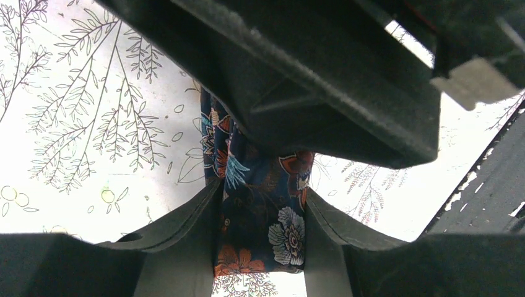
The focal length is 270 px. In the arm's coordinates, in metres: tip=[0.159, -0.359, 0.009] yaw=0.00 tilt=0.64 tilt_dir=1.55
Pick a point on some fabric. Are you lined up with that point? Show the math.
Fabric: pixel (261, 232)
Spot straight below the gripper: (259, 184)
Offset right in the image: about 0.001 m
Offset up in the image: about -0.006 m
Image right, in the arm's axes = (cos(yaw), sin(yaw)) = (cos(0.00), sin(0.00)) = (1.000, 0.000)
Image up, in the arm's axes = (-sin(yaw), cos(yaw)) = (0.000, 1.000)
Move = offset right * image right + offset up * image up = 0.001 * (1.000, 0.000) + (-0.006) * (0.000, 1.000) = (0.001, -0.006) m
Target = tip + move = (0.159, -0.359) + (0.001, -0.006) = (0.160, -0.365) m
Distance to move = sqrt(0.001^2 + (-0.006)^2) = 0.006 m
Lined up (within 0.02 m)? 0.006 < 0.02, so yes
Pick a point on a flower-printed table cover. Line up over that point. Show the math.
Flower-printed table cover: pixel (103, 159)
Spot straight below the gripper: (259, 184)
Offset right in the image: about -0.089 m
Offset up in the image: about 0.014 m
Image right, in the arm's axes = (cos(yaw), sin(yaw)) = (cos(0.00), sin(0.00)) = (1.000, 0.000)
Image up, in the arm's axes = (-sin(yaw), cos(yaw)) = (0.000, 1.000)
Move = offset right * image right + offset up * image up = -0.089 * (1.000, 0.000) + 0.014 * (0.000, 1.000) = (-0.089, 0.014) m
Target = tip + move = (0.159, -0.359) + (-0.089, 0.014) = (0.070, -0.345) m
Distance to move = sqrt((-0.089)^2 + 0.014^2) = 0.090 m
Already lined up (within 0.02 m)? 0.090 >= 0.02, so no
